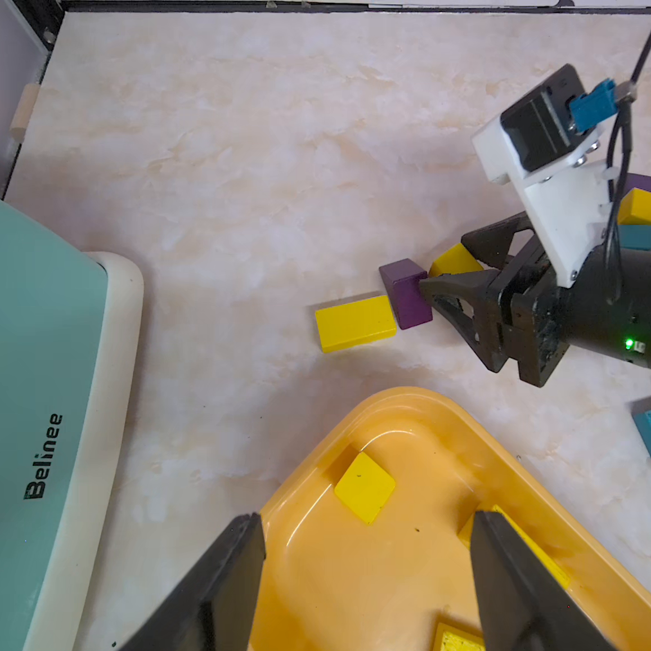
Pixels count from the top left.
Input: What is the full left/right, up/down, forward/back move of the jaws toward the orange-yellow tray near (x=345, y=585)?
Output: 0.012 meters left, 0.165 meters down and 0.084 meters forward.
